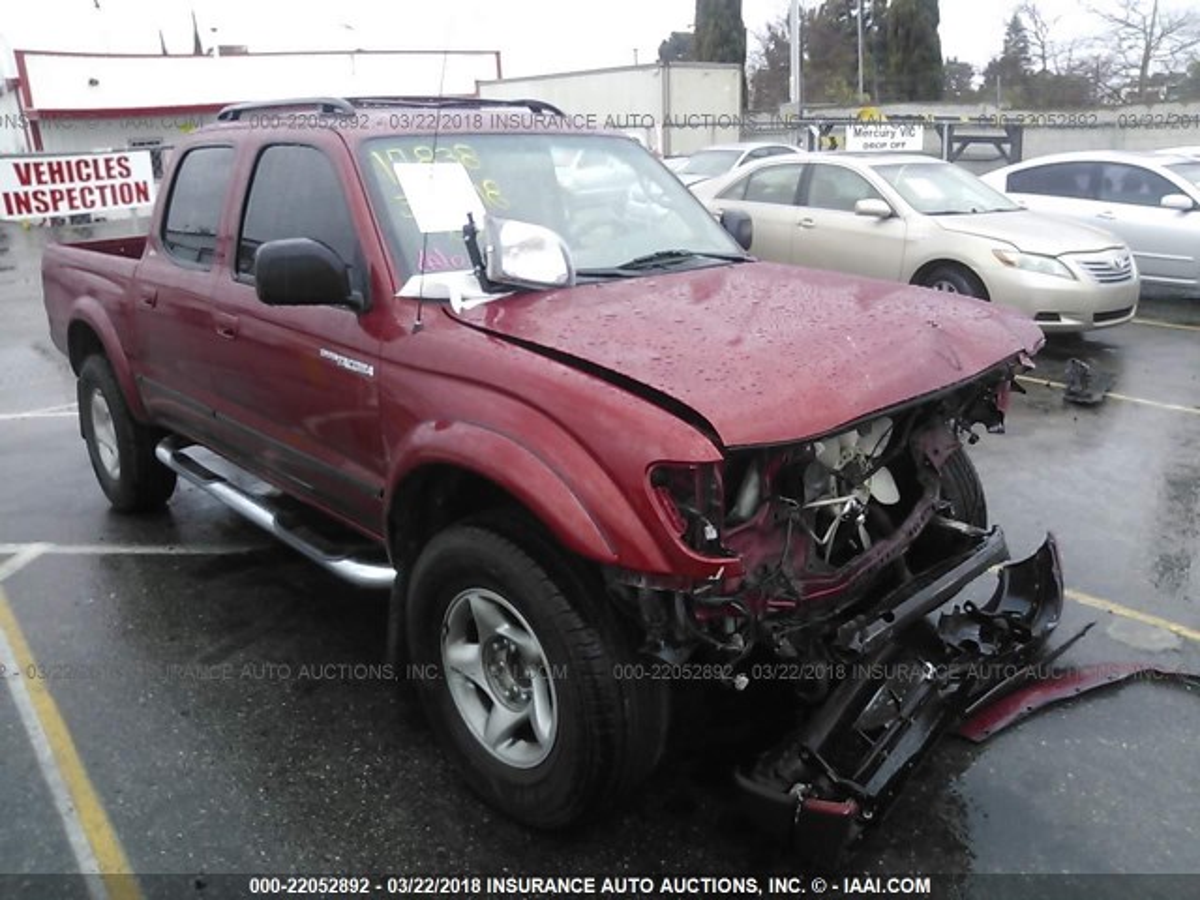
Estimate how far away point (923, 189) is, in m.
9.453
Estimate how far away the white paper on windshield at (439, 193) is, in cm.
339.1
